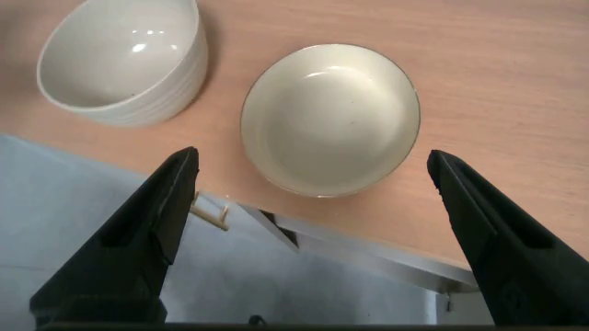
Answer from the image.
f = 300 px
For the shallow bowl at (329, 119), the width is 15.4 centimeters.
